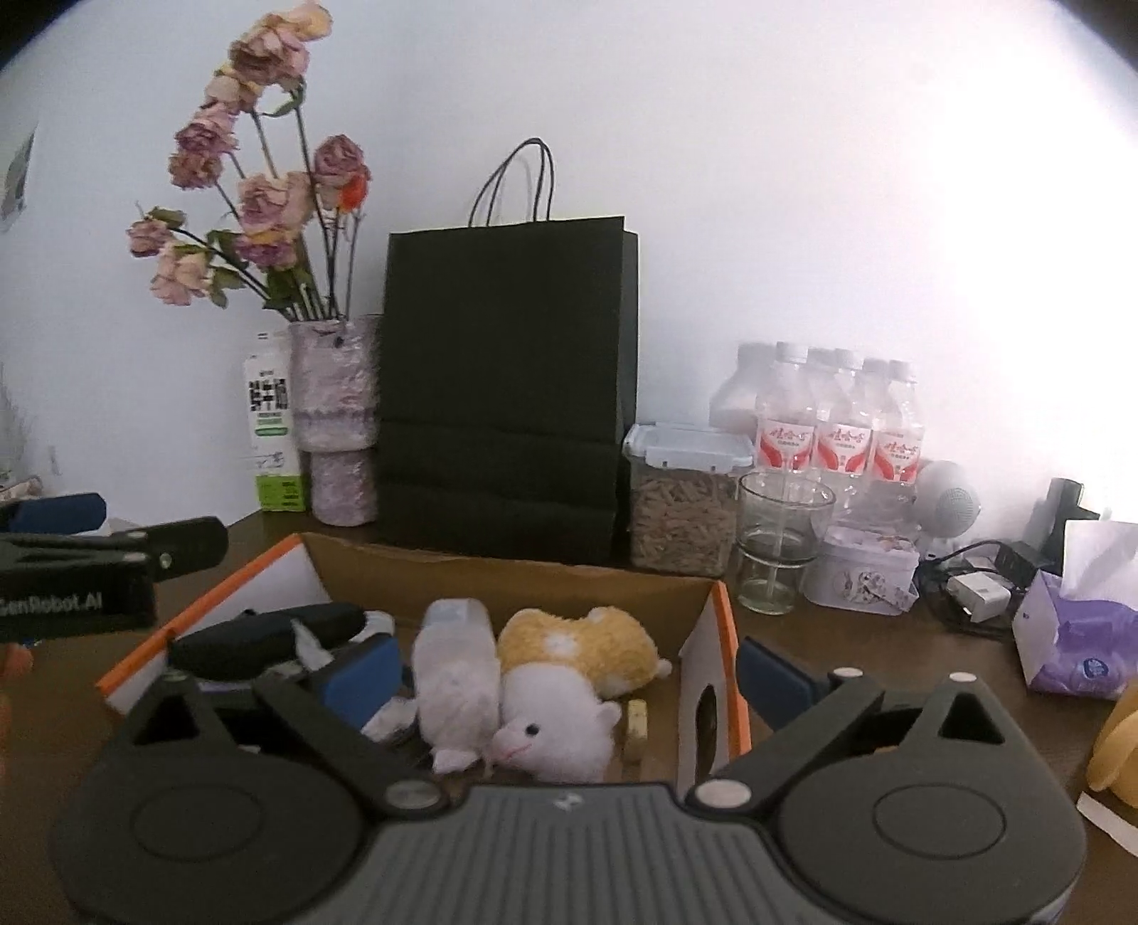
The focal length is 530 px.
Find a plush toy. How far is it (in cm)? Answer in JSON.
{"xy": [555, 733], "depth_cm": 24.9}
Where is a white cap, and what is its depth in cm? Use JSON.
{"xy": [788, 351], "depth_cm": 46.7}
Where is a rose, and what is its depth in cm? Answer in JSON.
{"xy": [211, 136], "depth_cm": 31.2}
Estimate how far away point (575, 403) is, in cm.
46.4
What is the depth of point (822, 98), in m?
0.389
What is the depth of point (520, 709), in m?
0.261
